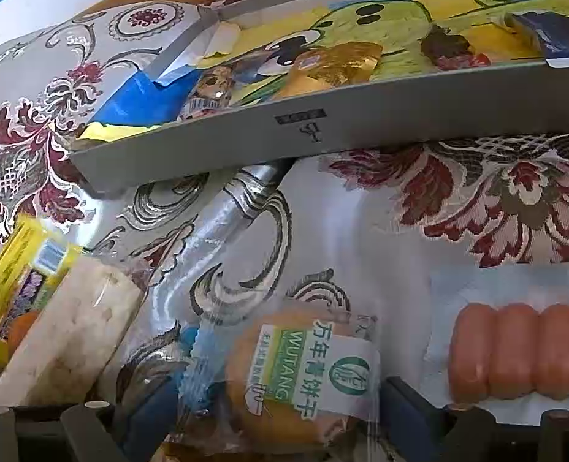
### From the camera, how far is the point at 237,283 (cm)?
19.0 cm.

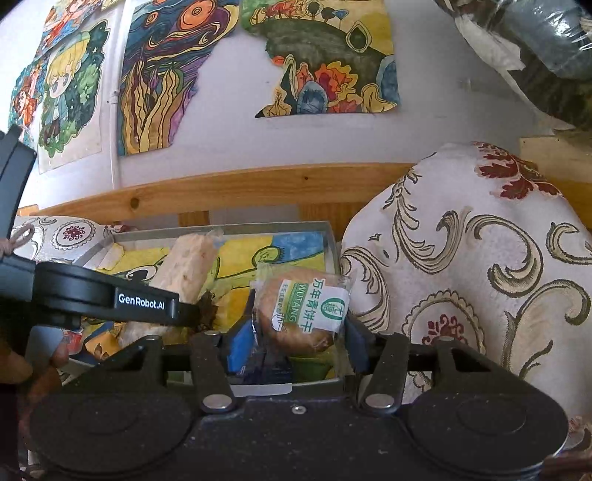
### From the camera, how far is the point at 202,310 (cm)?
24.0 cm.

